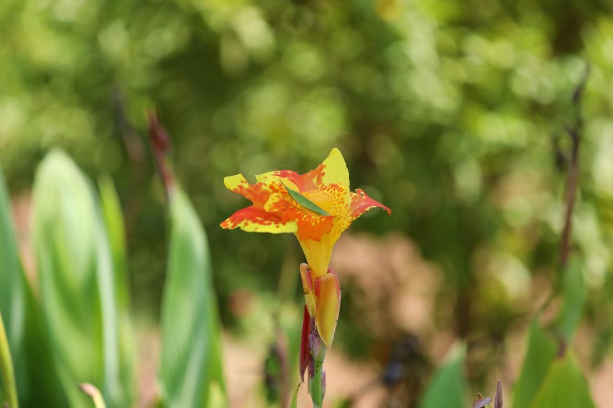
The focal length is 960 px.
Lengthwise, the orange petal @ (327, 305) comes in at around 0.038 m.
The estimated width of the orange petal @ (327, 305) is 0.011 m.
The picture puts the brown blurred branch @ (573, 167) at a depth of 0.645 m.
